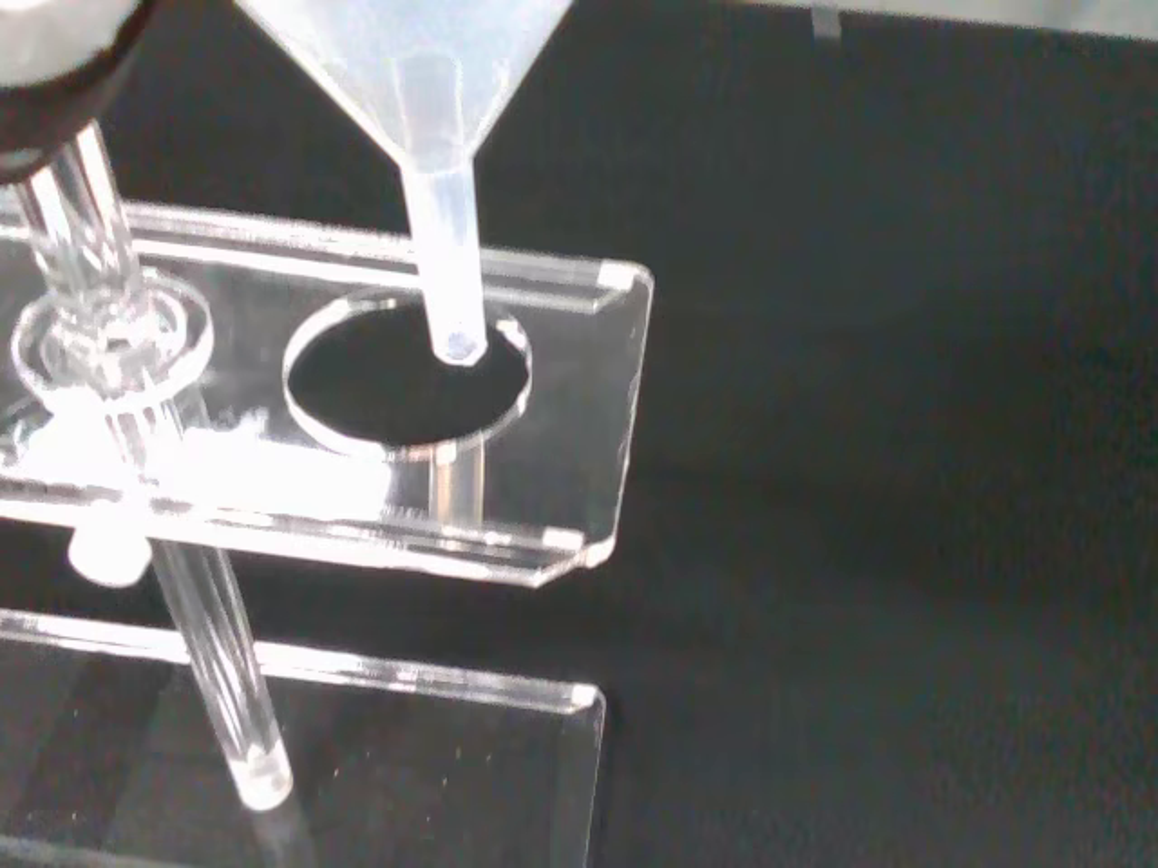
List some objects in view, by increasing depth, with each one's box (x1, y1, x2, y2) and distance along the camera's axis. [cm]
1. clear acrylic rack: [0, 199, 651, 588], 18.5 cm
2. clear glass tube: [18, 125, 293, 810], 19.5 cm

